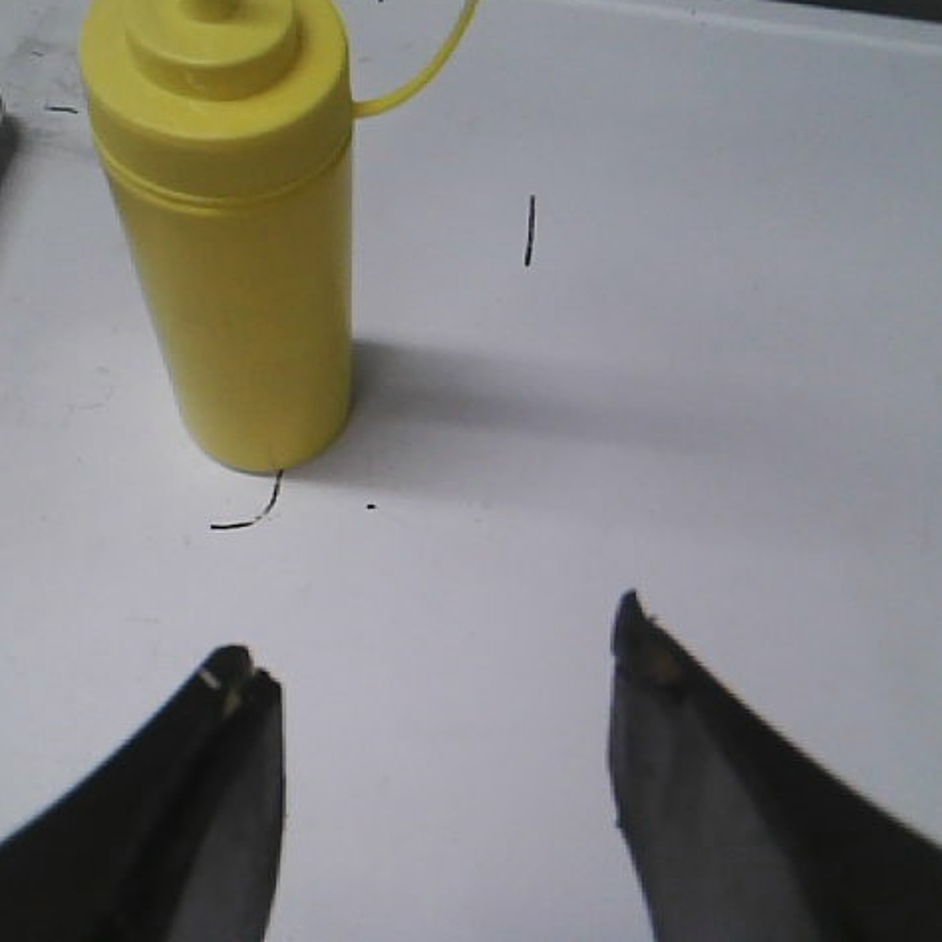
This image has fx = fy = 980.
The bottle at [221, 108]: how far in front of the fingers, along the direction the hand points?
Approx. 12.7 cm

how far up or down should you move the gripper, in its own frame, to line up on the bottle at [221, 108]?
6.4 cm up

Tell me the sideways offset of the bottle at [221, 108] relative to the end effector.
4.7 cm to the left

